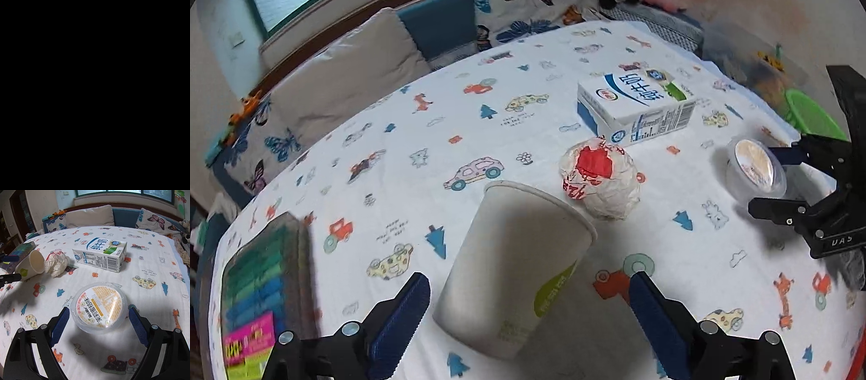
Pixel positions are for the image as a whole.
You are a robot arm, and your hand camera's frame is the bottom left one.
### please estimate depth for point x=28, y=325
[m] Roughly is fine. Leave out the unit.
0.13

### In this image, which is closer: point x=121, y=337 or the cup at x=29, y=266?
point x=121, y=337

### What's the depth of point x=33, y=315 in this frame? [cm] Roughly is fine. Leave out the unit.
14

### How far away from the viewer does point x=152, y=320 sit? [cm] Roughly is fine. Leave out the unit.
11

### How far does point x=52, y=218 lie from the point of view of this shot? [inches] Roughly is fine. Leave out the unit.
41

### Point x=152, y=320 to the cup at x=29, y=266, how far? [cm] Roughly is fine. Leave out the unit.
27

